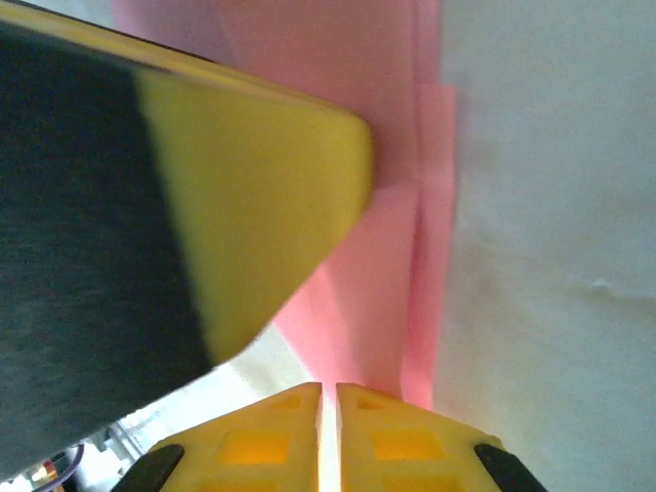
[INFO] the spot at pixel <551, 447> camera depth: 0.069 m.
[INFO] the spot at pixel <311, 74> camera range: 0.076 m.
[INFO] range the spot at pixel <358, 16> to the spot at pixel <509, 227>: 0.042 m.
